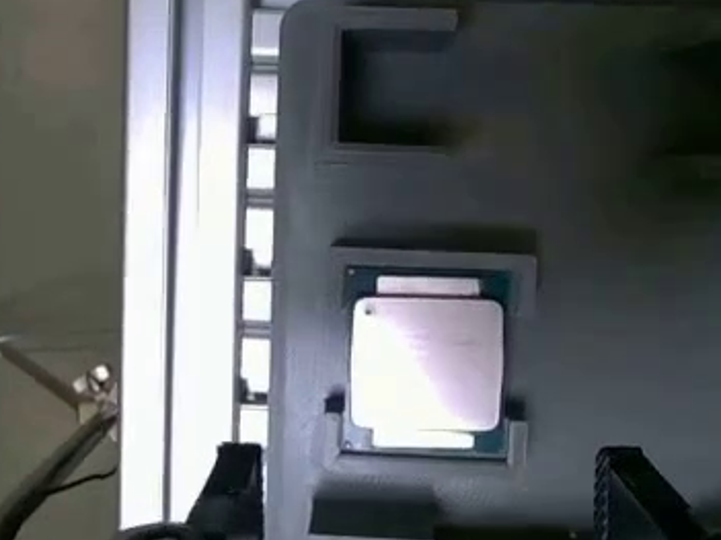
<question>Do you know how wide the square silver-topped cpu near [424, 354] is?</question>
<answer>Approximately 4.1 cm.</answer>
